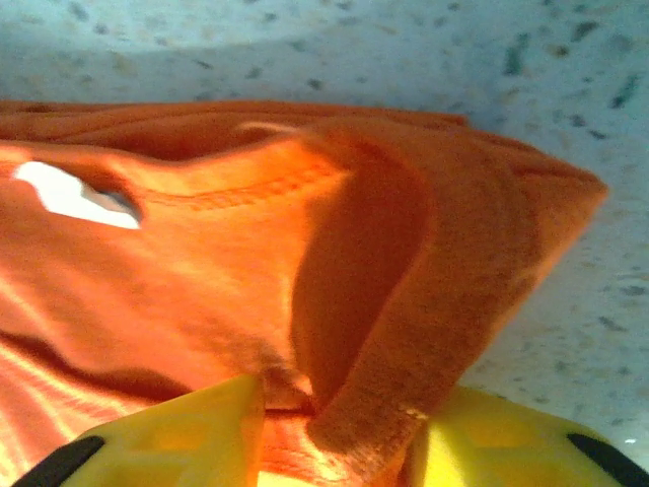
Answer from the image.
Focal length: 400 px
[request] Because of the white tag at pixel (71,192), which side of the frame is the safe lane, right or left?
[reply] right
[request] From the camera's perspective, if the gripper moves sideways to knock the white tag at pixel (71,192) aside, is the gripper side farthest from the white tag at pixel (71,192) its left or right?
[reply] right
